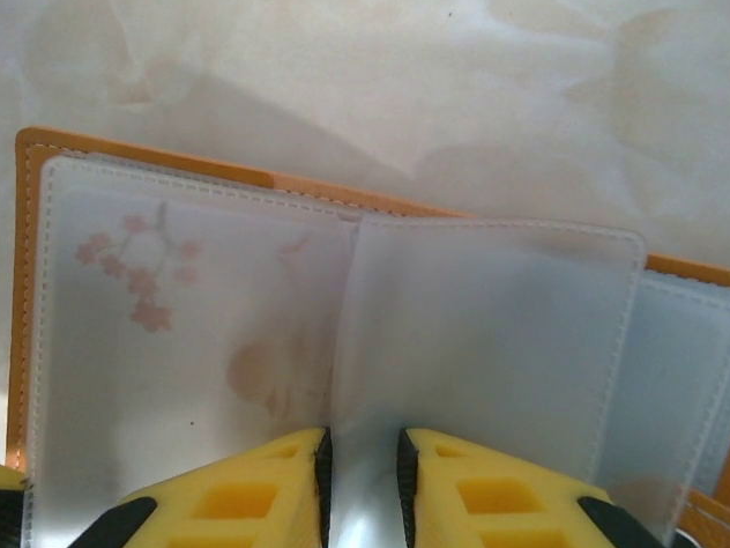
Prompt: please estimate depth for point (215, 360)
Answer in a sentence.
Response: That's 92 mm.

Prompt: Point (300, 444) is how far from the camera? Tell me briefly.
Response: Close to 80 mm.

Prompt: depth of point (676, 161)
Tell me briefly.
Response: Roughly 77 mm.

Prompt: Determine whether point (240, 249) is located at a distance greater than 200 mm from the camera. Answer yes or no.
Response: No

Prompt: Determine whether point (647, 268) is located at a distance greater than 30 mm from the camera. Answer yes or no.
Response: Yes

